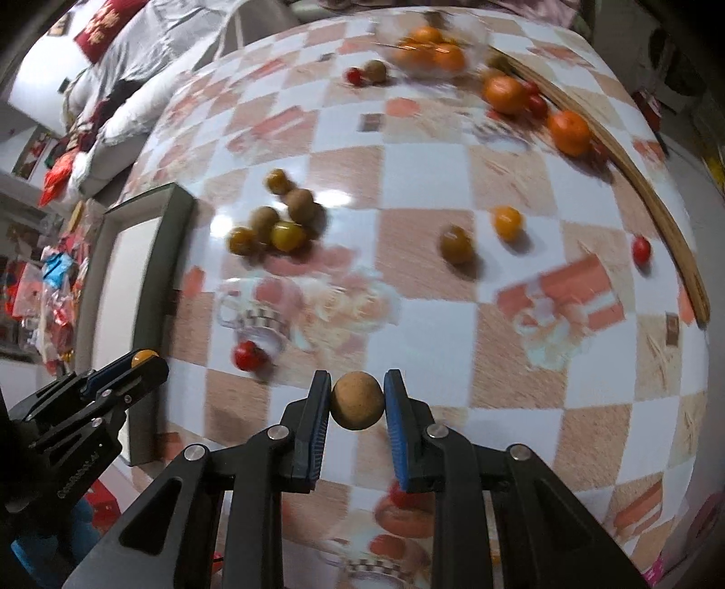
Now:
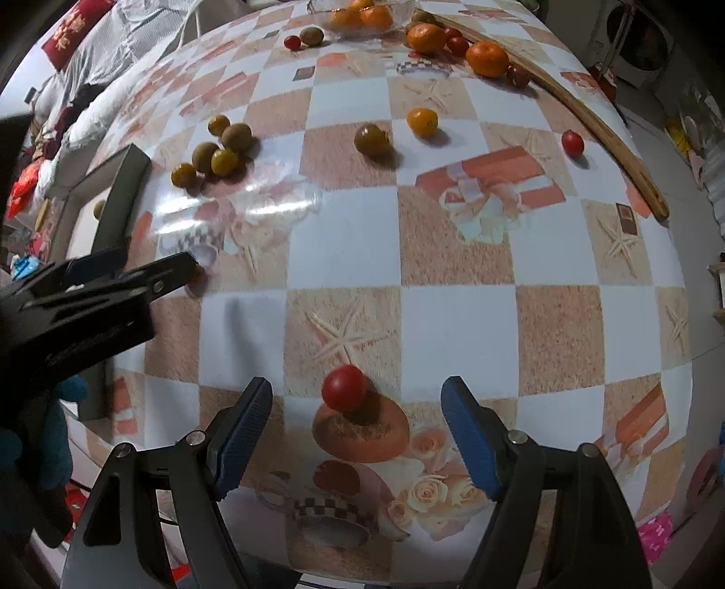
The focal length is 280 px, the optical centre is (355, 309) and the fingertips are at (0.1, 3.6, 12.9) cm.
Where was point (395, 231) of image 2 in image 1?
[470, 354]
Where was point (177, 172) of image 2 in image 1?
[234, 238]
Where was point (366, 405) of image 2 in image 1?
[423, 498]
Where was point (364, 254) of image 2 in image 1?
[438, 375]
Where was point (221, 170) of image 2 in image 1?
[285, 247]
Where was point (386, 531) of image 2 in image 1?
[419, 584]
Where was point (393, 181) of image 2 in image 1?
[473, 296]
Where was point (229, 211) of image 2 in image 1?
[295, 297]
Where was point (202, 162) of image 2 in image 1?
[262, 231]
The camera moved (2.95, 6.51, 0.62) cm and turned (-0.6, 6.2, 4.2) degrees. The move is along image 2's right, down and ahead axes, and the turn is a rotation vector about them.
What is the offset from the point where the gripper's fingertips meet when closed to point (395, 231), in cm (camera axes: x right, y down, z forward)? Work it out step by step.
Same point in image 1: (470, 354)
Lens distortion: small
Without the rotation = (470, 354) rotated by (0.6, -6.2, -4.2) degrees = (439, 342)
Parallax in y = 342 − 231 = 111 px
Pixels from centre = 342 − 309 = 33 px
Depth = (focal length × move down − pixels from centre × move ahead) / parallax = (280 × 6.51 − 33 × 0.62) / 111 = (1822.8 − 20.46) / 111 = 1802.34 / 111 = 16.2 cm
Right of the camera ≈ 2.4 cm
Down from the camera ≈ -4.7 cm
From the fingertips = (right, down, depth) − fingertips = (2.4, -4.7, 16.2) − (0.1, 3.6, 12.9) = (2.3, -8.3, 3.3) cm
Between the fingers? no
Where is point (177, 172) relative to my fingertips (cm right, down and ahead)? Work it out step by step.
Same point in image 1: (234, 238)
Lens distortion: too large to triangulate
Estimated depth ≈ 17.5 cm
Right of the camera ≈ -14.6 cm
Down from the camera ≈ -11.2 cm
From the fingertips = (right, down, depth) − fingertips = (-14.6, -11.2, 17.5) − (0.1, 3.6, 12.9) = (-14.7, -14.8, 4.6) cm
Between the fingers? no
